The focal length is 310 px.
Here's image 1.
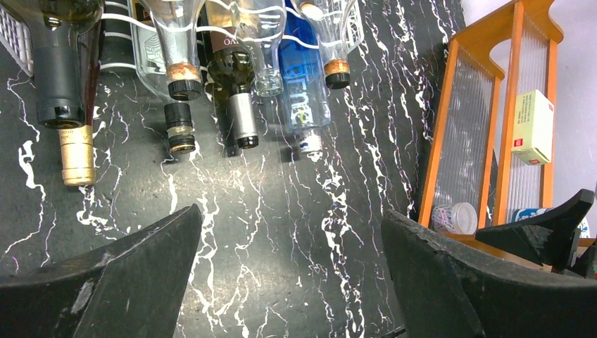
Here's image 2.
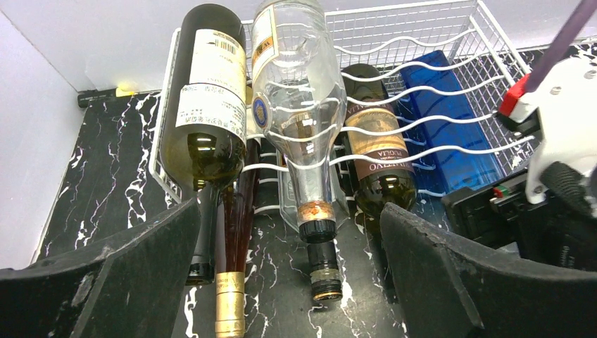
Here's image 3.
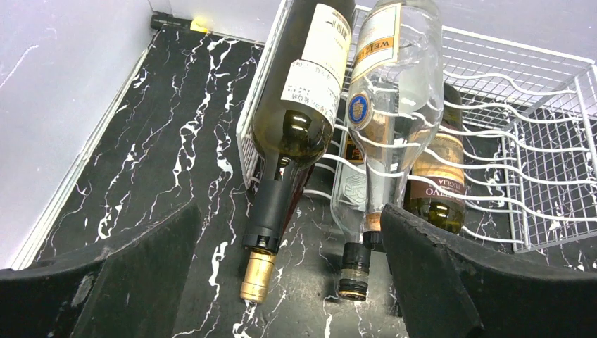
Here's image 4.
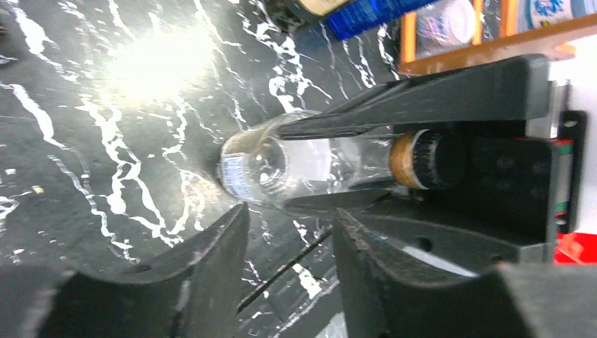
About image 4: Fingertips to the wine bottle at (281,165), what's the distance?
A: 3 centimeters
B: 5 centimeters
B
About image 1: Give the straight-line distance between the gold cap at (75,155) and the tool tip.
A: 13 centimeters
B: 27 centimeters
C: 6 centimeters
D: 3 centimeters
B
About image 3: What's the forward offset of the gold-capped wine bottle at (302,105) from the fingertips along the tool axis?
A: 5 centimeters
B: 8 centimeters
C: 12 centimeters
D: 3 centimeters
C
